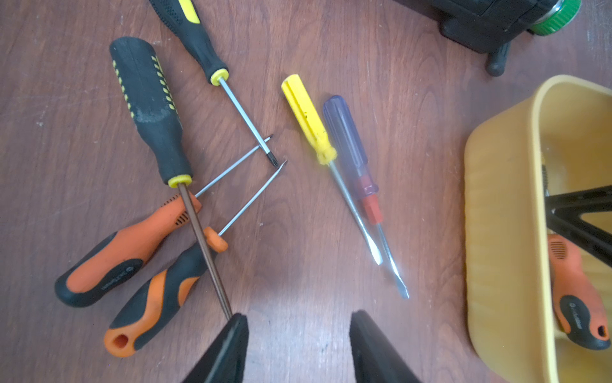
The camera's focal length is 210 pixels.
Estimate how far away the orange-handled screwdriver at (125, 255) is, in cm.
11.5
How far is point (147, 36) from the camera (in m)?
0.16
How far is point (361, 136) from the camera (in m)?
0.19
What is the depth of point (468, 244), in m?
0.20
